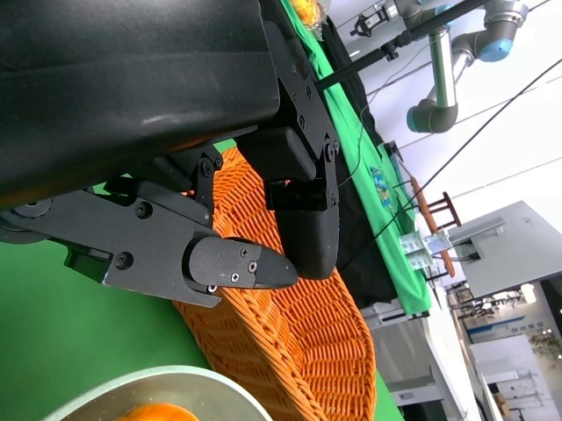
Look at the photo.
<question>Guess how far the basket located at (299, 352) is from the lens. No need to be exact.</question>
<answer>The depth is 403 mm.</answer>
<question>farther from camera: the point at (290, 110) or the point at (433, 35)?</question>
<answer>Farther: the point at (433, 35)</answer>
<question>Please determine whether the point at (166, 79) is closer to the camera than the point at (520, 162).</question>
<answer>Yes</answer>
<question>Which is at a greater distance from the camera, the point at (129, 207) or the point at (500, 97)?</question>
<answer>The point at (500, 97) is the more distant one.</answer>
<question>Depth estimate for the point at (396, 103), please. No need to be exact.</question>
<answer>Roughly 1816 mm.</answer>
